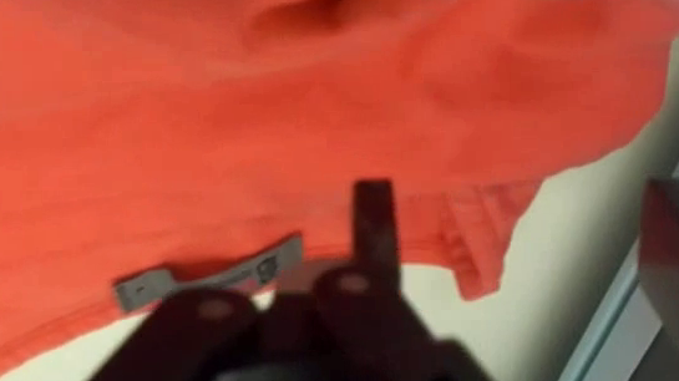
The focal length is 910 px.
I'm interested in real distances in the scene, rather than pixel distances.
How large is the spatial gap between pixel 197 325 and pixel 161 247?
19.4 cm

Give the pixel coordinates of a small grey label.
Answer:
(264, 265)

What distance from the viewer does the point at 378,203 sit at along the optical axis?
0.152 metres

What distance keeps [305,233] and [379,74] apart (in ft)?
0.251

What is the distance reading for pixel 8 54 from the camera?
7.98 inches

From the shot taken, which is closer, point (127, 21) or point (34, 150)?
point (127, 21)

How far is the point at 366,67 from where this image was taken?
26.0cm

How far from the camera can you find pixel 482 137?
276mm

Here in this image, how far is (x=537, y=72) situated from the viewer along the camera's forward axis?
263mm

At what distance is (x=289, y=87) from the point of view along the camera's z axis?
26.2 centimetres

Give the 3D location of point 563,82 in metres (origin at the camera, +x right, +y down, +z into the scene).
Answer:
(0.066, -0.032, 0.266)

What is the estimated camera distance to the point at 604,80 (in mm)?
268

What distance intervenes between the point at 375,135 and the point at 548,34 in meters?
0.059

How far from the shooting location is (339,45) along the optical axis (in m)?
0.206

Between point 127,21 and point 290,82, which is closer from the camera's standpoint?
point 127,21

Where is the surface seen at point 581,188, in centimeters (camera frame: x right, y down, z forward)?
(9.3, -0.1, 35.1)

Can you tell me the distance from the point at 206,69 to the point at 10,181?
0.323 ft
